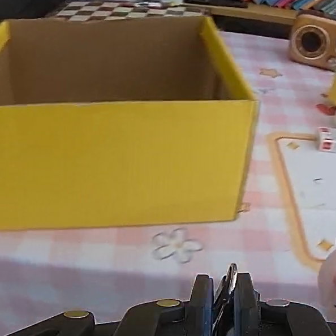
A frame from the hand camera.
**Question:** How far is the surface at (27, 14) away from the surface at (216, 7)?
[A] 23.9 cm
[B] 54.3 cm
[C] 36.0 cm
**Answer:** C

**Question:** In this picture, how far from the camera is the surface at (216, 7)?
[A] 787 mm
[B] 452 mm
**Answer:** A

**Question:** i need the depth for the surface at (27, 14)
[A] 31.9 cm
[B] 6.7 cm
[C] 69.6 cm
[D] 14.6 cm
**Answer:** C

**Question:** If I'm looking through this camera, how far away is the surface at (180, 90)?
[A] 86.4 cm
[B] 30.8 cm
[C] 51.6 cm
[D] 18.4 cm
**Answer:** C

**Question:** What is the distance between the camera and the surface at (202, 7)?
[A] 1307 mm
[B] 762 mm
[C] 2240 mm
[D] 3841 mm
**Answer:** B

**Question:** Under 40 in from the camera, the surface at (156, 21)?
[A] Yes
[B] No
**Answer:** A

